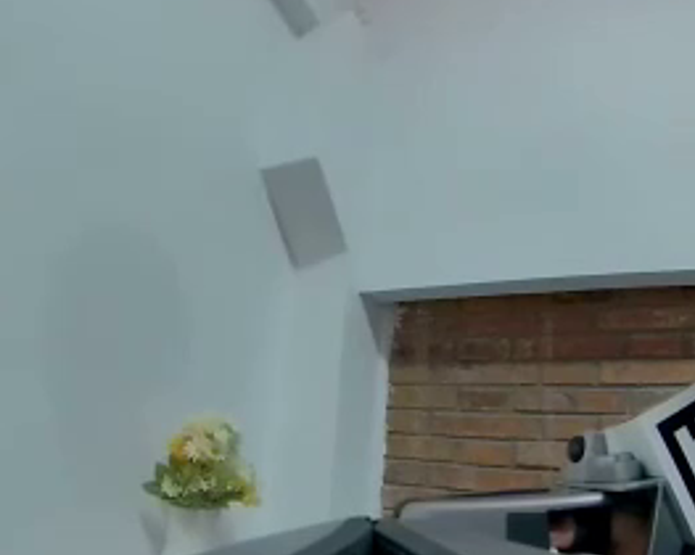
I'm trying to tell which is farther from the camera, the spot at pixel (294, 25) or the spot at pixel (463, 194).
The spot at pixel (294, 25).
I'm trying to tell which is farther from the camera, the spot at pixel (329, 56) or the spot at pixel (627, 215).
The spot at pixel (329, 56).
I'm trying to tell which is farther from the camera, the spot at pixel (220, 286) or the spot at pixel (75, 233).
The spot at pixel (220, 286).
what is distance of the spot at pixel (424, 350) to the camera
35.6 inches.
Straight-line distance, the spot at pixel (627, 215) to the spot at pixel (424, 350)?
20.5 inches.
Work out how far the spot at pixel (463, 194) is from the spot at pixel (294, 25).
25.2 inches.
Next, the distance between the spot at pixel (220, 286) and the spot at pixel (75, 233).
10.8 inches.
